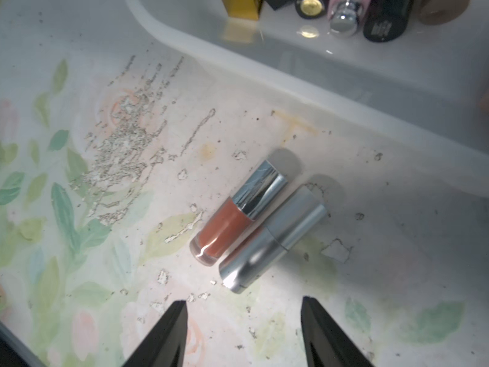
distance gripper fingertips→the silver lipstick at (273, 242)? 0.040 m from the fingertips.
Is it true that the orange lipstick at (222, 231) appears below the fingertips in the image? No.
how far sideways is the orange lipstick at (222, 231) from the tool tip Just about 0.011 m left.
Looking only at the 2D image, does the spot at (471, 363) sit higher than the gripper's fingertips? No.
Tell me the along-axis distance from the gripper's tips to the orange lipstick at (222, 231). Still 0.041 m.
